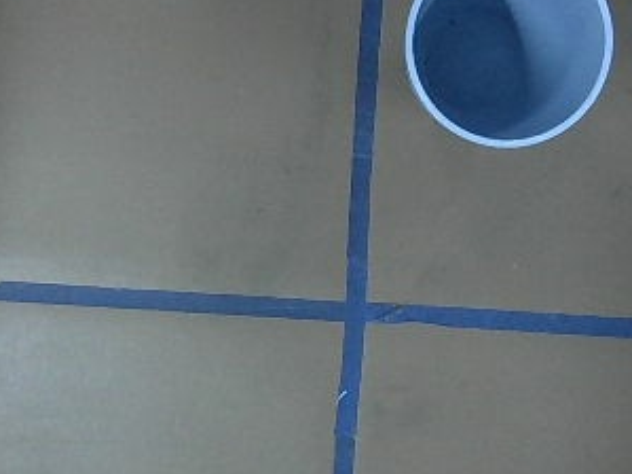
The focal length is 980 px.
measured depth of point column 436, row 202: 48 centimetres.
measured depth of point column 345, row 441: 49 centimetres.
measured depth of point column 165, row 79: 47 centimetres.
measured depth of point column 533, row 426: 49 centimetres.
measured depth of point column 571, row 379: 48 centimetres.
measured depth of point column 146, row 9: 47 centimetres.
